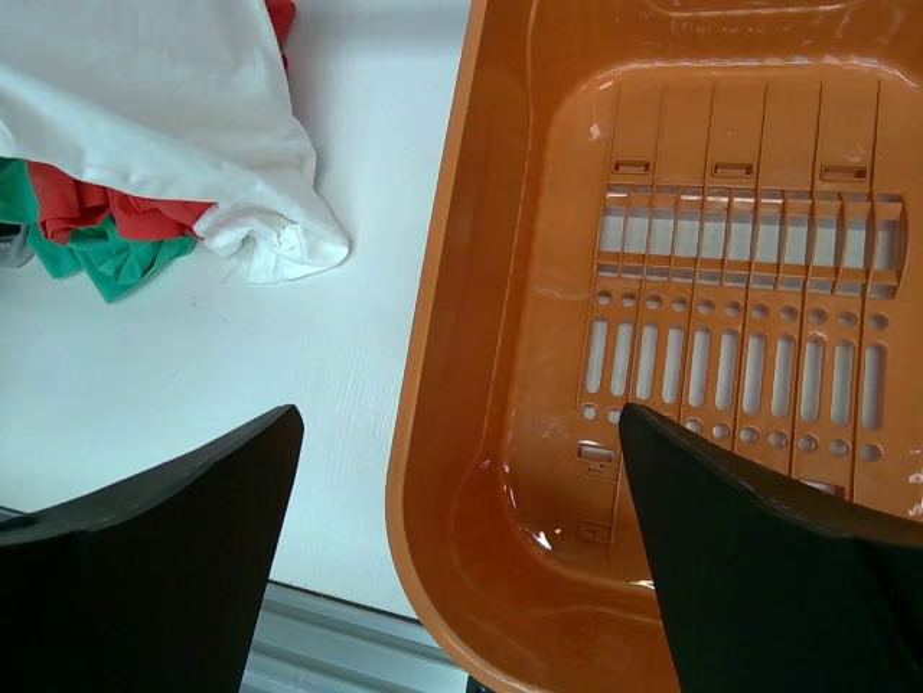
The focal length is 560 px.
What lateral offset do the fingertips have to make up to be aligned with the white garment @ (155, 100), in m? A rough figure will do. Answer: 0.19 m left
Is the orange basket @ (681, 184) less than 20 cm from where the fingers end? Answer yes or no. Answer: no
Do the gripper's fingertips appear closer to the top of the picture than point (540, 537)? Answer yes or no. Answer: yes
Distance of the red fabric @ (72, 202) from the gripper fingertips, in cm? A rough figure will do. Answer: 43 cm
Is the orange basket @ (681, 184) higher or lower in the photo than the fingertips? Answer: higher
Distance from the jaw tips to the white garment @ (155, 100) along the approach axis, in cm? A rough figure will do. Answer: 26 cm
